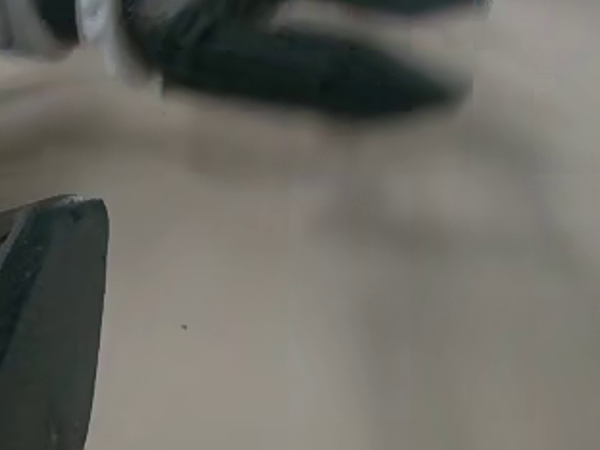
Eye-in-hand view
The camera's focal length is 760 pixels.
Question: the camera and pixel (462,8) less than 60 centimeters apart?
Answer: Yes

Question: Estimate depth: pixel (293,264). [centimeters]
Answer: Depth: 21.6 centimeters.

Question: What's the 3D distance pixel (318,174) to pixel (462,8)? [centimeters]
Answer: Around 7.9 centimeters.

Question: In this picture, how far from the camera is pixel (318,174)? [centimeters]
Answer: I'd say 25.0 centimeters.

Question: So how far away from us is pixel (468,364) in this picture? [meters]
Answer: 0.184 meters.

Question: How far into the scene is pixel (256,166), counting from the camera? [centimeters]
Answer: I'd estimate 25.5 centimeters.

